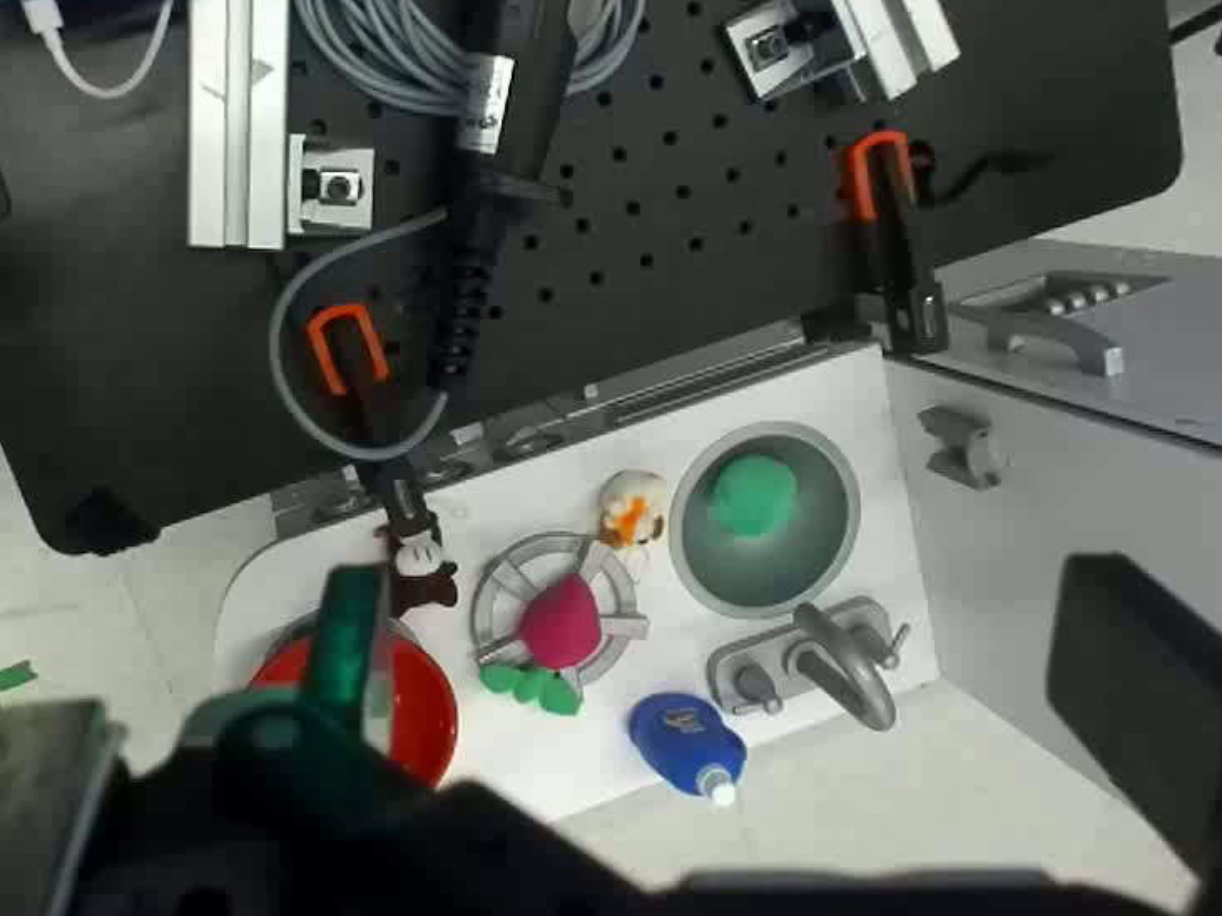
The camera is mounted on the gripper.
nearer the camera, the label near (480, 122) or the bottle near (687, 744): label
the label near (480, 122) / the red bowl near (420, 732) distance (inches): 21
